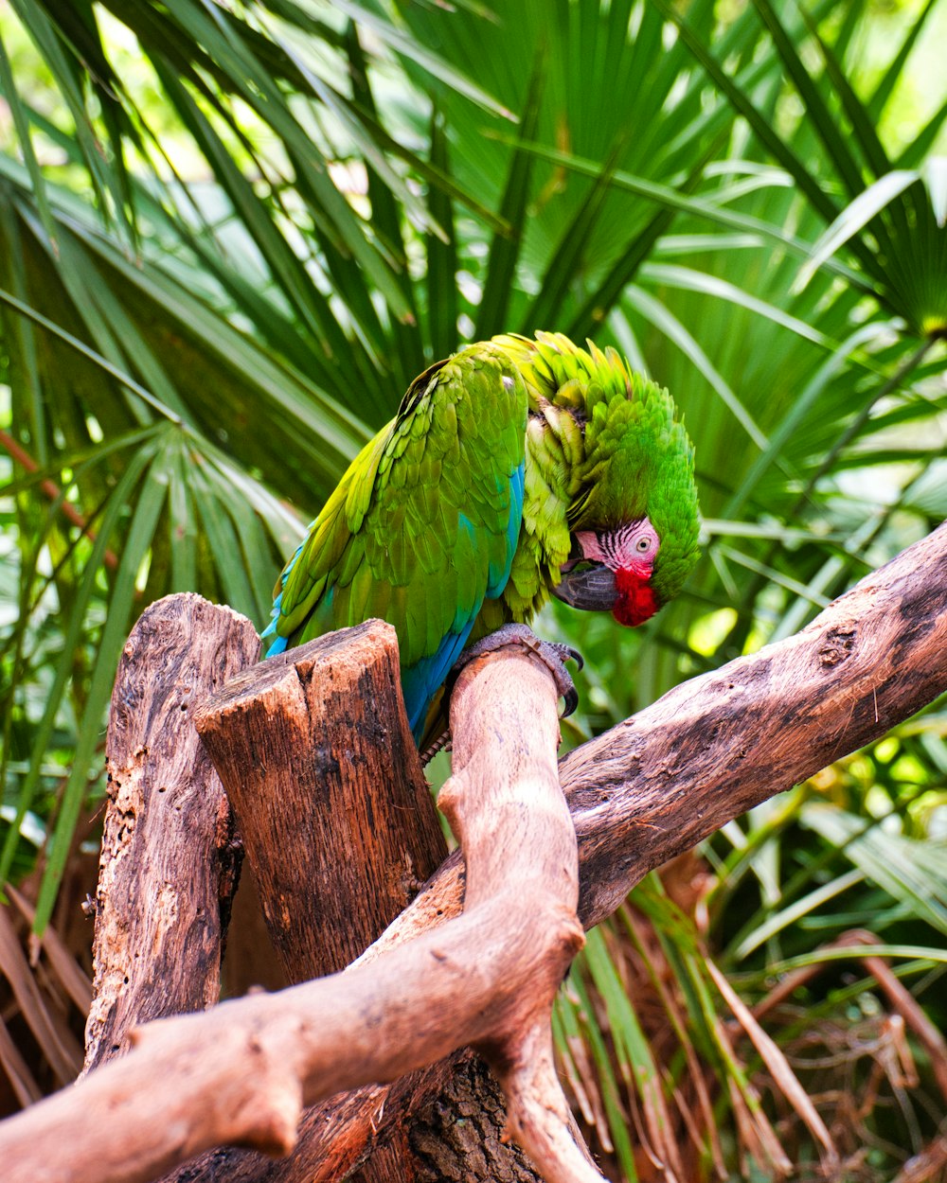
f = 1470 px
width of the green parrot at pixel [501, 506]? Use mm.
152 mm

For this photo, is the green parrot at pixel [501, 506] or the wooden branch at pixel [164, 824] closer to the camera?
the wooden branch

